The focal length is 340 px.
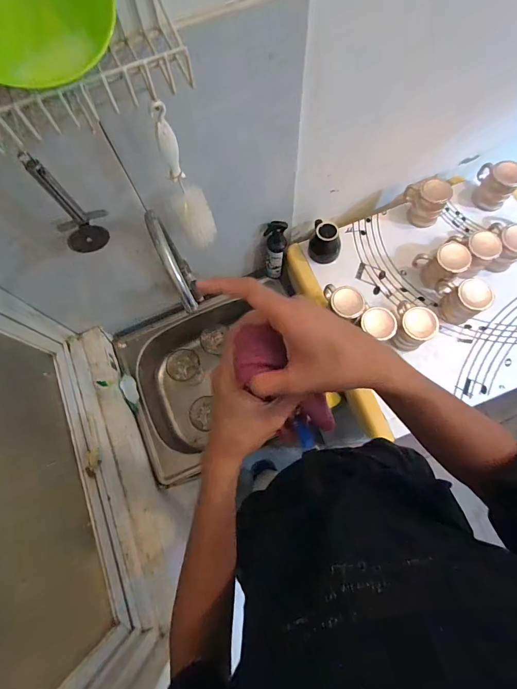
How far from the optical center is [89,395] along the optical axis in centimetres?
80.4

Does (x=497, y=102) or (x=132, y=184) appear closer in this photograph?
(x=132, y=184)

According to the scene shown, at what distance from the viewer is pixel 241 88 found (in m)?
0.49

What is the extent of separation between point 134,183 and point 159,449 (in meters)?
0.58

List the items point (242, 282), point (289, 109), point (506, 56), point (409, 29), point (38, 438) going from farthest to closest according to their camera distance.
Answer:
point (506, 56), point (409, 29), point (38, 438), point (289, 109), point (242, 282)

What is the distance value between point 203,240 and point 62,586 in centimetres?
59.5

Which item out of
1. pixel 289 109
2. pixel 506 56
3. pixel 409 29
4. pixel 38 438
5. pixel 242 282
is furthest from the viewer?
pixel 506 56

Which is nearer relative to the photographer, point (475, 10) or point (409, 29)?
point (409, 29)

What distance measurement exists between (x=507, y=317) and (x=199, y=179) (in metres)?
0.75

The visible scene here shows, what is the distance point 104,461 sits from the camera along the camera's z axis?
2.445 feet

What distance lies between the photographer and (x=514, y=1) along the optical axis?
139.1 centimetres

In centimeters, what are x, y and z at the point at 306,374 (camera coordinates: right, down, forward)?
(4.0, 2.5, 28.2)

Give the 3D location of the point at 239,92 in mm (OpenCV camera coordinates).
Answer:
(-28, -368, 494)

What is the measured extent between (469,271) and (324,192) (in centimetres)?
38.5

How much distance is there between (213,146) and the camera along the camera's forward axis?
559 millimetres

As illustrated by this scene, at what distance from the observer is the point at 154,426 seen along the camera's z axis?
84.4cm

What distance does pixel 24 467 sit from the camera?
0.55 metres

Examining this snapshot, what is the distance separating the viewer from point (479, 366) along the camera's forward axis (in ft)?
2.49

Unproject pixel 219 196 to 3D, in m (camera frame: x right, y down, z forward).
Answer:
(-0.075, -0.284, 0.653)

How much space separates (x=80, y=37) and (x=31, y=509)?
610 mm

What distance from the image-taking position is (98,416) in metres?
0.79

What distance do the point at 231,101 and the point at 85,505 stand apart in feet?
2.46

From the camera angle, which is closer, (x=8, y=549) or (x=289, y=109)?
(x=8, y=549)
